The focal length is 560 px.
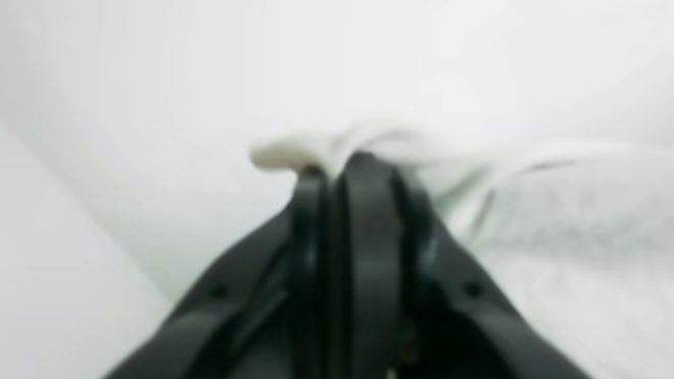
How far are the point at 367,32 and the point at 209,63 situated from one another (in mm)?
115

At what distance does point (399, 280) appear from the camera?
0.294 ft

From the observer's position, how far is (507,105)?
403mm

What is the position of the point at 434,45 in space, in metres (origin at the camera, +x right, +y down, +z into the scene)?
(0.067, -0.097, 0.390)

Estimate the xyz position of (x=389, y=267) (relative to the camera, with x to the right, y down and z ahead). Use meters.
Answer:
(0.008, 0.013, 0.089)

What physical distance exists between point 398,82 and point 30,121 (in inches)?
11.20

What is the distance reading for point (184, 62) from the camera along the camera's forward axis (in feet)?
1.352

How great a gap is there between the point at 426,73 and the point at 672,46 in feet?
0.536

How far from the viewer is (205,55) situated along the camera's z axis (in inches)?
16.07

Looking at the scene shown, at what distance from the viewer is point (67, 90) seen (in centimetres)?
43.0

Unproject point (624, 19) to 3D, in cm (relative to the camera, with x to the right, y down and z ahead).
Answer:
(18.8, -11.1, 36.9)

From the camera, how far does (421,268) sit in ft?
0.295

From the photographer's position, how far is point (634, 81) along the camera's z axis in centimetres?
38.7

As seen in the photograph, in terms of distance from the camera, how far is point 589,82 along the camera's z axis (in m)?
0.391

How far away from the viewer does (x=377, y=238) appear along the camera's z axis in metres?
0.091
